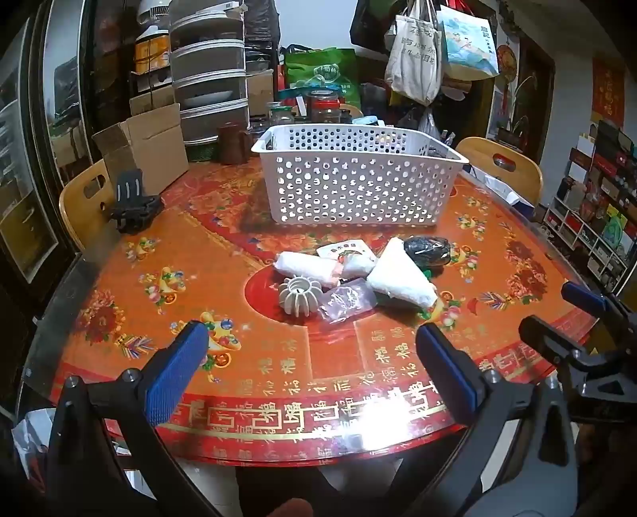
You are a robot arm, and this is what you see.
Query: Tell me the distance from the viewpoint to the white basket at (358, 186). (in m) Round it. Tell me briefly. If it isn't there, say None.
Result: The white basket at (358, 186) sits 0.31 m from the camera.
Query: Point to the gray ribbed ball, then give the depth in m. If it isn't there, say None.
Result: (299, 295), 0.23 m
Query: Please report the distance between the lens and the table at (139, 318). (in m) Round it. Tell me briefly. If it isn't there, say None.
Result: The depth of the table at (139, 318) is 0.23 m.
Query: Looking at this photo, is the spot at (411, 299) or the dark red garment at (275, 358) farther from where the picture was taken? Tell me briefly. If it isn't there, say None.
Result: None
